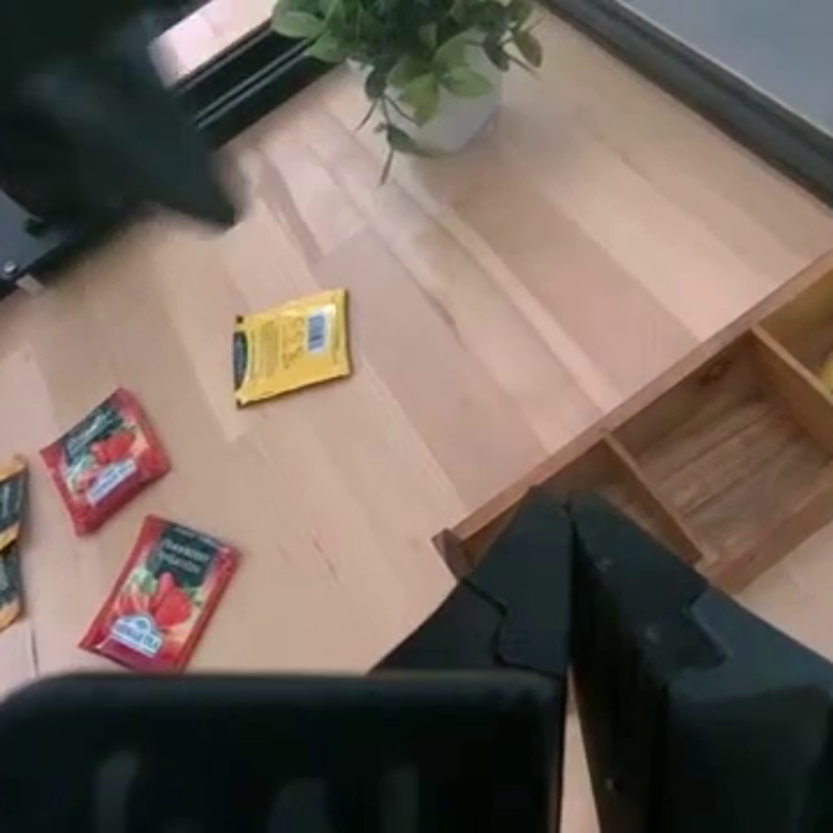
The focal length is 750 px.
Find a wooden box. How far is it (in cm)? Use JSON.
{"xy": [732, 454], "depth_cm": 33.4}
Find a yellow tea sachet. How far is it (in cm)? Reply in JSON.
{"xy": [290, 336], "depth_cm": 44.7}
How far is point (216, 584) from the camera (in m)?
0.385
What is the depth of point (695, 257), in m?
0.394
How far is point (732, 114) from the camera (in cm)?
41.6
